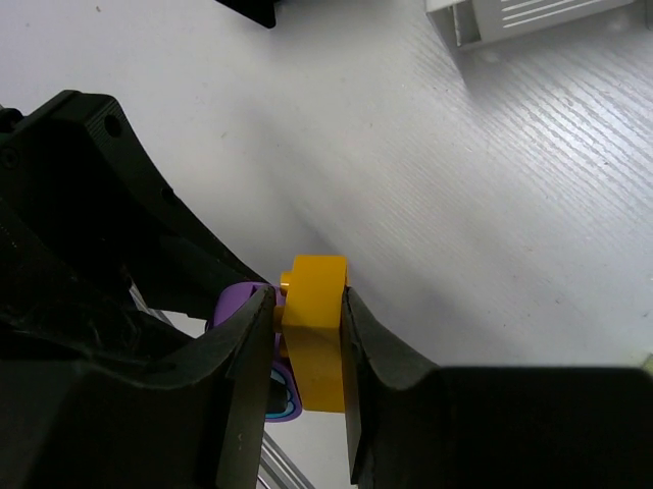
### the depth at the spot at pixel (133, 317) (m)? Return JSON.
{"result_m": 0.127}

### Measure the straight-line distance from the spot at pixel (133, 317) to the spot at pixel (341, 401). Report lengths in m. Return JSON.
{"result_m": 0.084}

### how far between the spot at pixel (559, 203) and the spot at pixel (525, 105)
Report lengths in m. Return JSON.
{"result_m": 0.066}

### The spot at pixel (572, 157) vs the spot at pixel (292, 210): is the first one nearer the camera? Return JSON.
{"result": true}

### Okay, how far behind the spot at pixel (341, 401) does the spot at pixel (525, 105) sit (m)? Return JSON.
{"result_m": 0.096}

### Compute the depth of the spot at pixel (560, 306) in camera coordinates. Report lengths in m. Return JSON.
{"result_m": 0.265}

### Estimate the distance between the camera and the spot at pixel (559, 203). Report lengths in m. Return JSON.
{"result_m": 0.255}

